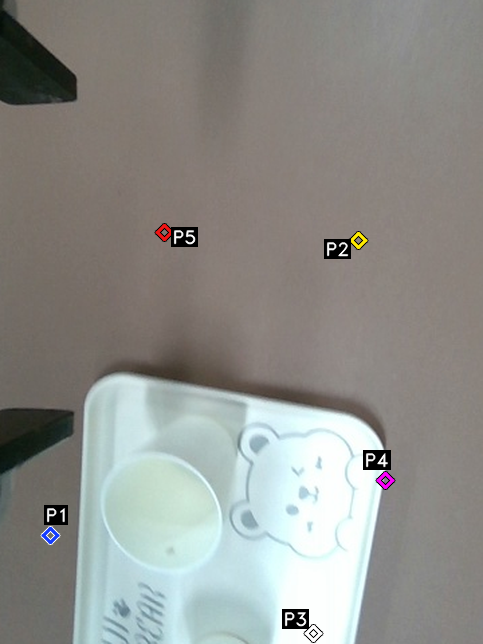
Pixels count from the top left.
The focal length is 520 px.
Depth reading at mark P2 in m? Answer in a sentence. I'd estimate 0.338 m.
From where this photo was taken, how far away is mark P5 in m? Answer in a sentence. The camera is 0.363 m from mark P5.
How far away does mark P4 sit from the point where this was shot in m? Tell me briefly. Around 0.372 m.
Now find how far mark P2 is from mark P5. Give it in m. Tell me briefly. Around 0.134 m, point to point.
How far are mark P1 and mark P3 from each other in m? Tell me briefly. ~0.224 m
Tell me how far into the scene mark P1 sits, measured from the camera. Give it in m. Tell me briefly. 0.441 m.
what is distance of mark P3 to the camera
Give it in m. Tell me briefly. Depth: 0.408 m.
